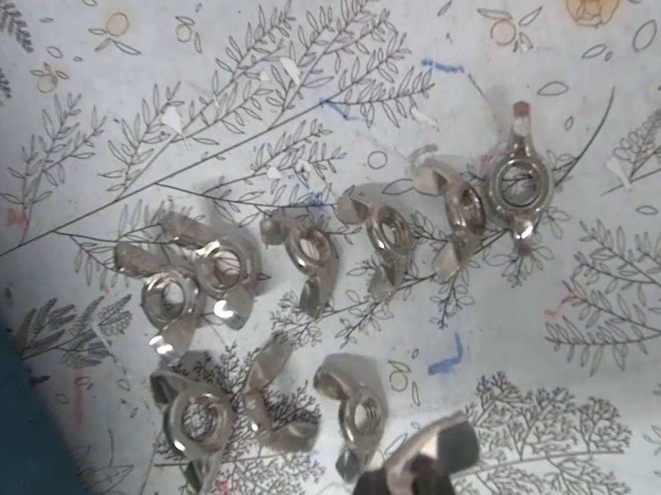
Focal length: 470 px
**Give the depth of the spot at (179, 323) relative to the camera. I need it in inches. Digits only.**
6.3

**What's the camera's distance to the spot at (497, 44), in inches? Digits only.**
5.6

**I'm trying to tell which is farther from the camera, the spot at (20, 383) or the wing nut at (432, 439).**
spot at (20, 383)

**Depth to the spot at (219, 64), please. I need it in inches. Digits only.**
6.7

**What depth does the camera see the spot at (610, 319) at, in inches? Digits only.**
5.2

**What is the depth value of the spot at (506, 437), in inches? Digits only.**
5.5

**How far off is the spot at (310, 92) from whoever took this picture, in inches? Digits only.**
6.3

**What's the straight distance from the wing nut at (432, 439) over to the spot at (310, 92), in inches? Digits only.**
4.3

